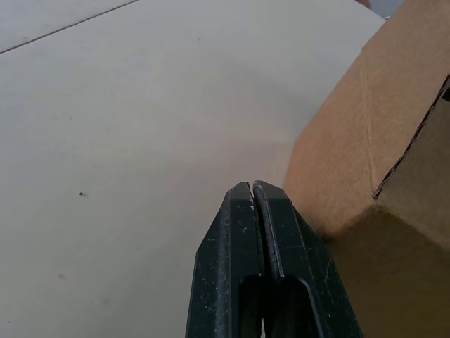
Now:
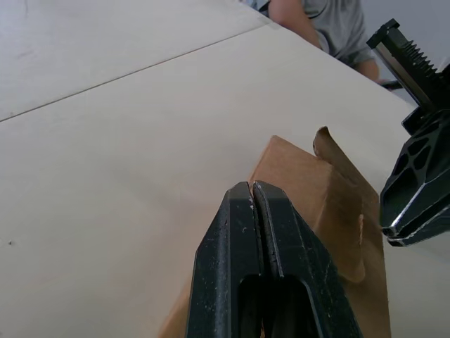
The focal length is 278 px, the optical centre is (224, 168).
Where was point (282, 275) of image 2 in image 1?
on the gripper
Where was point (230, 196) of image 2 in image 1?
on the gripper
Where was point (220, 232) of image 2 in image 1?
on the gripper
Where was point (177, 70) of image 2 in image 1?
out of view
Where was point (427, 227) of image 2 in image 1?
moved
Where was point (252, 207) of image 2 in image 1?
on the gripper
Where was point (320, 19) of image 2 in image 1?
out of view
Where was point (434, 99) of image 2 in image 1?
out of view
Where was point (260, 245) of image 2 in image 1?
on the gripper
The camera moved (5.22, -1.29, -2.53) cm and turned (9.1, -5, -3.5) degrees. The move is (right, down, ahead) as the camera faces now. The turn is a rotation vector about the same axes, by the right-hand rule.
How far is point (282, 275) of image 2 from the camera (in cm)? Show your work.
Same point in image 1: it moves with the camera, so can't triangulate
Estimated depth ≈ 5.6 cm
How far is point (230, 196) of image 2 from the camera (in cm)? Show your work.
Same point in image 1: it moves with the camera, so can't triangulate
Estimated depth ≈ 7.9 cm
